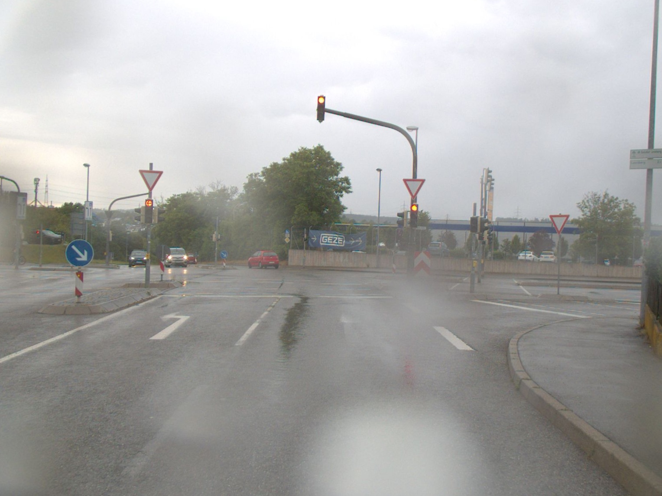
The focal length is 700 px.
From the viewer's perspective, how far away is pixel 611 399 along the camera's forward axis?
22.0 ft

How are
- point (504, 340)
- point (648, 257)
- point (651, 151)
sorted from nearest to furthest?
point (648, 257), point (504, 340), point (651, 151)

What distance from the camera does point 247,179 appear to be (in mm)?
78331

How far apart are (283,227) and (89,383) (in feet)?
206

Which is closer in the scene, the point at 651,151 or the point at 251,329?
the point at 251,329

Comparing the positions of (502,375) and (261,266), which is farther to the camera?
(261,266)

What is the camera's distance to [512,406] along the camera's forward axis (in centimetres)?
690

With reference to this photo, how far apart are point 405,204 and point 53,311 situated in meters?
13.8

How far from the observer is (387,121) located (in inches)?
997

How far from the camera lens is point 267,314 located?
15741 mm

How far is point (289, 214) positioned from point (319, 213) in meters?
3.28

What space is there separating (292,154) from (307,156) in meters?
1.56

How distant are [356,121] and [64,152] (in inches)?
475

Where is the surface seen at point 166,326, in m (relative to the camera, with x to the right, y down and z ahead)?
(-3.11, 1.40, 13.24)

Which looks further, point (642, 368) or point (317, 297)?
point (317, 297)

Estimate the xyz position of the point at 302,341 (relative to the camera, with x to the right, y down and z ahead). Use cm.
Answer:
(-45, 140, 1101)

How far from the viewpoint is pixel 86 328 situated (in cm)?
1285

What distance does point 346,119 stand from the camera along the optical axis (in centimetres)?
2520

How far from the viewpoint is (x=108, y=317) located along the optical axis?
15.8 meters

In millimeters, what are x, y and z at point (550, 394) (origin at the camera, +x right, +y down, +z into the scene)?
(2172, 1385, 6894)

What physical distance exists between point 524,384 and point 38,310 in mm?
11879

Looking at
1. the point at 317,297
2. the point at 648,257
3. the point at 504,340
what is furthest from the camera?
the point at 317,297

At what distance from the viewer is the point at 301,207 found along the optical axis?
67.4 m
